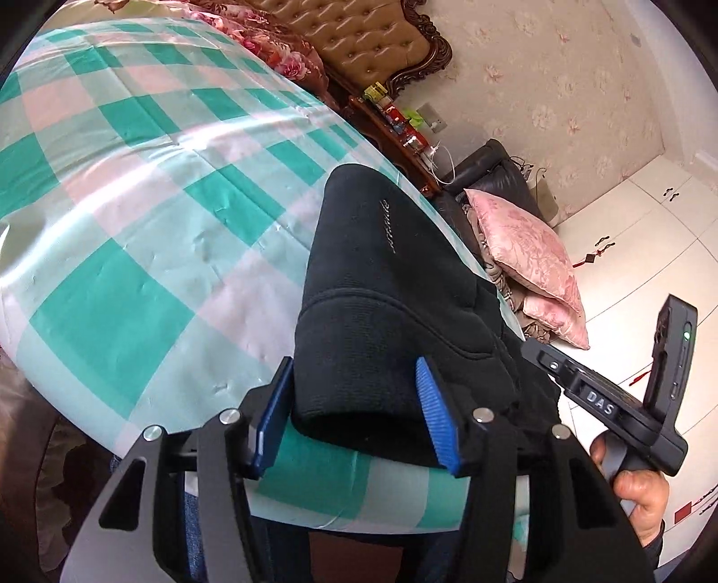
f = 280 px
1. Depth of the spot at pixel (x=153, y=419) from the viewer (centimetres)? No need to be exact. Format: JSON
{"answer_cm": 7}
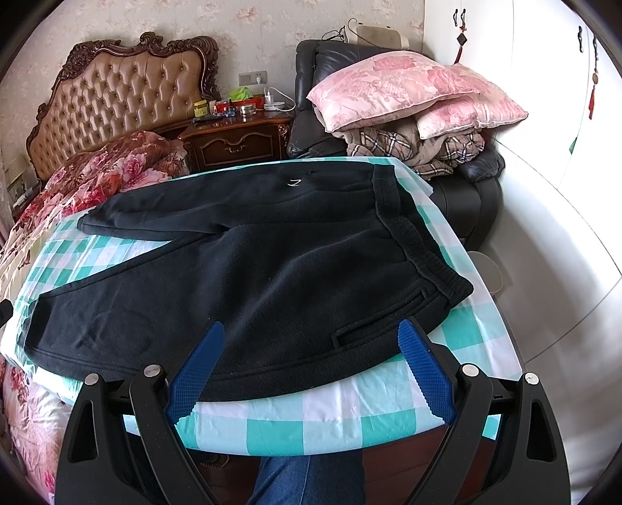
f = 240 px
2. Depth of the spot at pixel (x=311, y=185) from the viewer (centimetres)? No need to be exact. Format: JSON
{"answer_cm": 41}
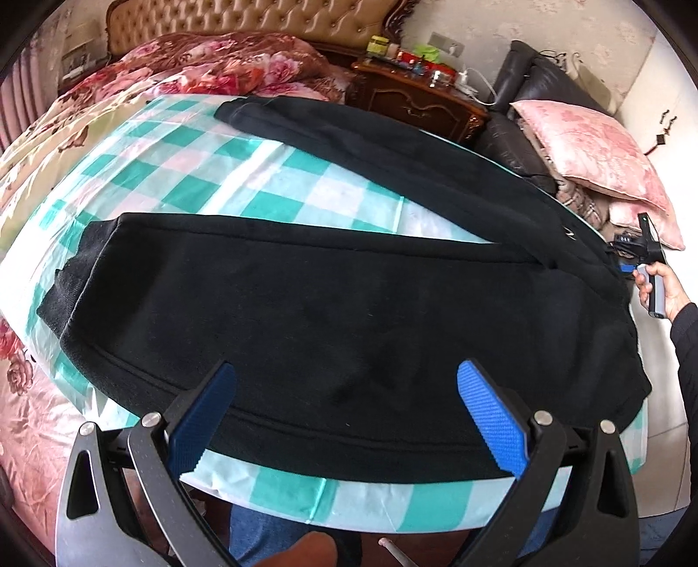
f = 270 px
3. Depth of the spot at pixel (x=534, y=355) from the viewer (centimetres)? No need to be exact. Format: JSON
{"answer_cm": 25}
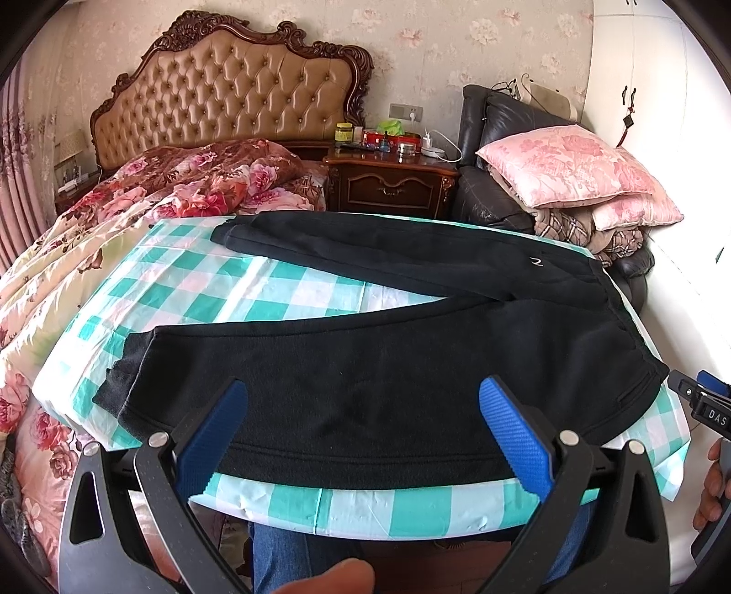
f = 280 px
4. Depth of the spot at pixel (x=412, y=332) from the viewer (centimetres)? No need to be exact. Format: JSON
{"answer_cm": 38}
